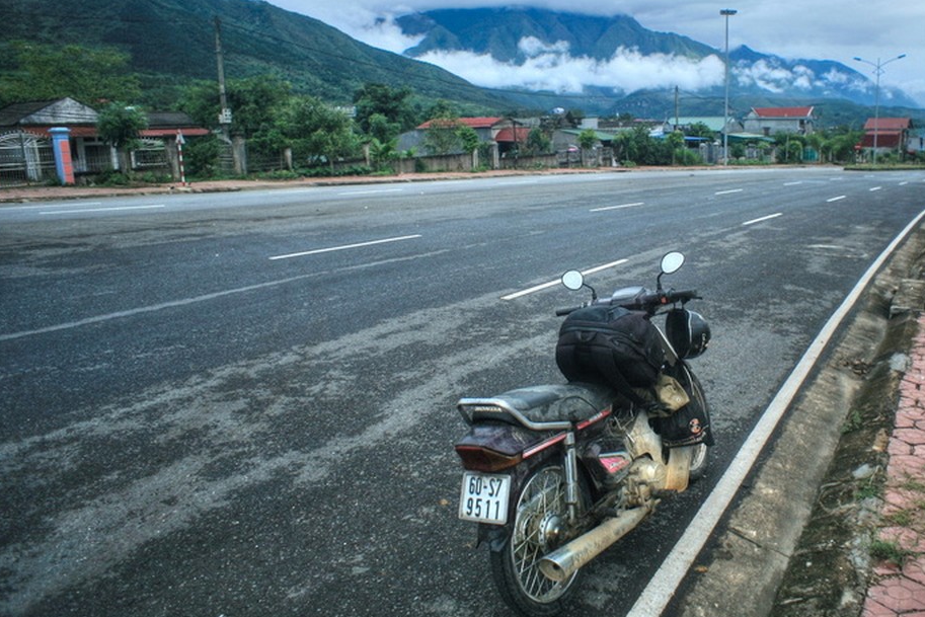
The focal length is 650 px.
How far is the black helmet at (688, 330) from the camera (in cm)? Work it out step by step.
Edges: (685, 308), (685, 359)
True size ≈ 26.4 cm
Apparent size = 359 - 308 = 51 px
Distance from the camera = focal length · true size / apparent size = 650 · 26.4 / 51 = 336.5 cm
